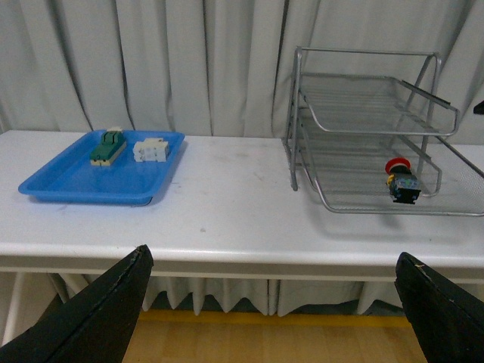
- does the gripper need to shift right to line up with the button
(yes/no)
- Yes.
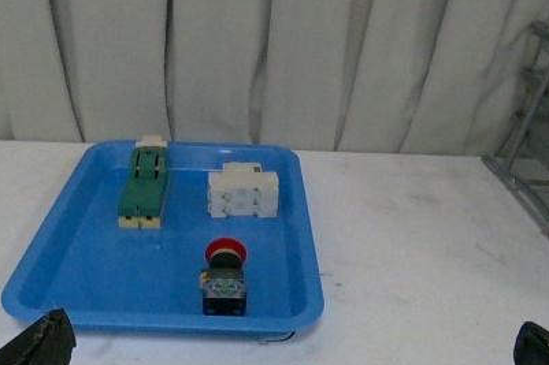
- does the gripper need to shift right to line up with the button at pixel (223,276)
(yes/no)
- No.
